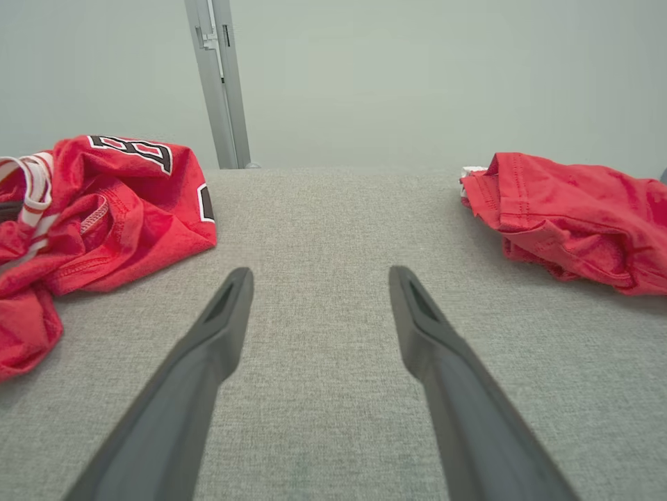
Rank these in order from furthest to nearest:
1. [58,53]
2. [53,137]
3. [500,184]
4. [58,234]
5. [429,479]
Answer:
[53,137], [58,53], [500,184], [58,234], [429,479]

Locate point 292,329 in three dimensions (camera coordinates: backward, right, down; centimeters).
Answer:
(-21.2, -2.6, 4.9)

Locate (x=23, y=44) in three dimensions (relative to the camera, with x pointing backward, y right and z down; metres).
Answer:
(-0.564, -0.573, -0.382)

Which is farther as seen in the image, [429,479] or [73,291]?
[73,291]

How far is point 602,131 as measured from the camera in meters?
0.726

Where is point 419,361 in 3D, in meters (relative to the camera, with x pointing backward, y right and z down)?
(-0.086, 0.021, 0.027)

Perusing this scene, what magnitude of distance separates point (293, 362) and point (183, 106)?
641 mm

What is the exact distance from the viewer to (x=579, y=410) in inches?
7.19

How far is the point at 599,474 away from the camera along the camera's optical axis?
159mm

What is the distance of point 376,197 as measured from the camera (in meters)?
0.353

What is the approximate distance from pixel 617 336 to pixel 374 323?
0.152 m

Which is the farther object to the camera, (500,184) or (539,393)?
(500,184)

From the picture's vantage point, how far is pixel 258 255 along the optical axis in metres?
0.265

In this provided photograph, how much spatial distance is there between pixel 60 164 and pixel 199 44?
489mm

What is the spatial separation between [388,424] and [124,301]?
0.183m

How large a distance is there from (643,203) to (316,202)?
0.888 feet

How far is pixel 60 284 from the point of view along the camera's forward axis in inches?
8.20

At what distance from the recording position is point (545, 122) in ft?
2.343

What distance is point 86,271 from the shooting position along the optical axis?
8.59 inches

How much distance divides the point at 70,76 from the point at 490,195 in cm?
76.4

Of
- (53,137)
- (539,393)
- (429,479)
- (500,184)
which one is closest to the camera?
(429,479)

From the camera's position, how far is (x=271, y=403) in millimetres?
176

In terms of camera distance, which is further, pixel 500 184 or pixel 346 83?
pixel 346 83
